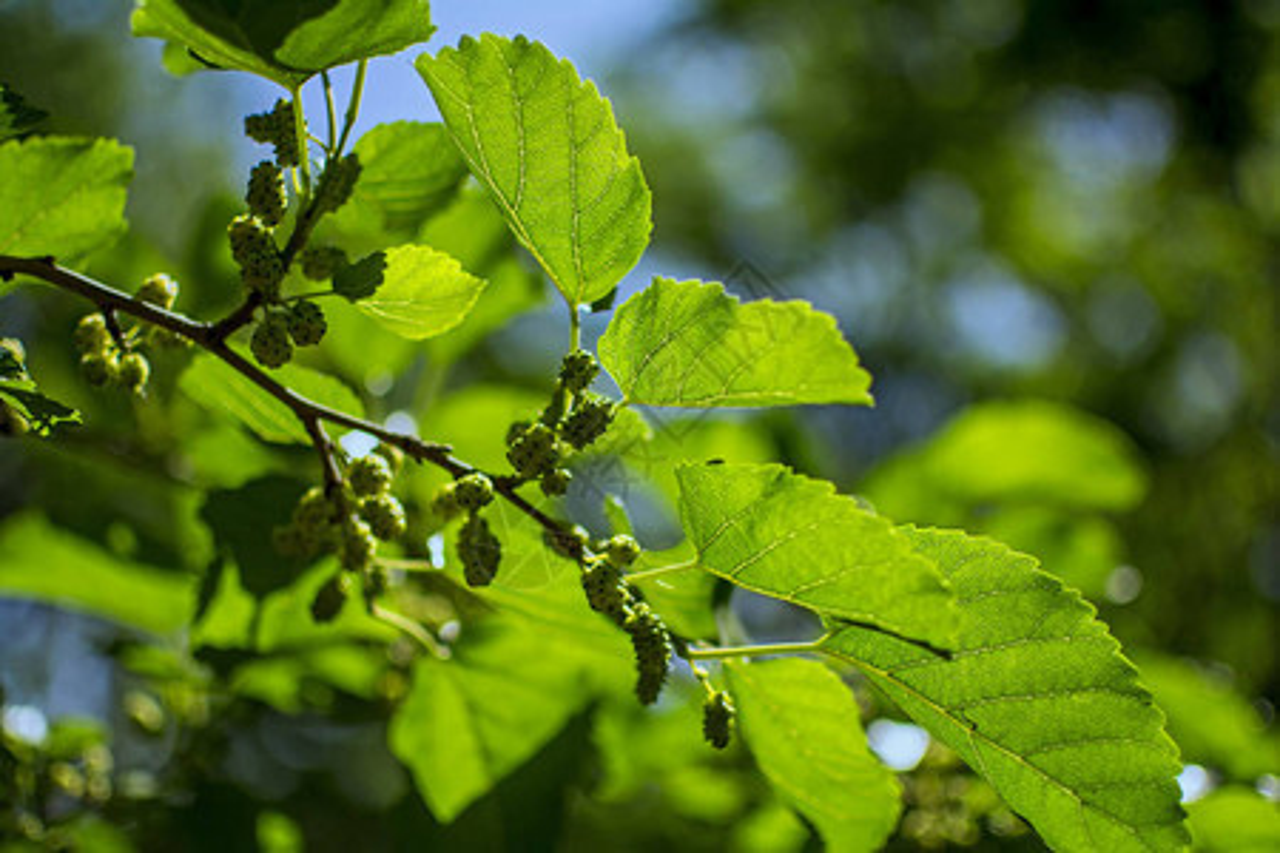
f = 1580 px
### is the point at (89,152) nearer to camera compared to the green leaf located at (812,550)
No.

### How far does the small green berry located at (257,257) lie from the point of view of this shot? Answer in cm. Round it.
~28 centimetres.

### How long would a straight line from the point at (337,481) to the green unripe mulberry located at (649,652) be? Answer in cm. Round it.
~7 centimetres.

### What distance separates the mulberry fruit cluster located at (345,530) from the camera? Answer in cm. Round it.
~30 centimetres.

### Tell me the distance between the camera and the green unripe mulberry located at (649,652). Answer in cm. Round it.
~29 centimetres.

### I want to know how far the point at (533,191) is from the camera. Answer in cm. Round it.
~29 centimetres.

### Are the camera and the point at (795,678) less than 69 centimetres apart?
Yes.

### how far away is the point at (337,481) from the camera in this shot
Answer in cm. Round it.
~31 centimetres.

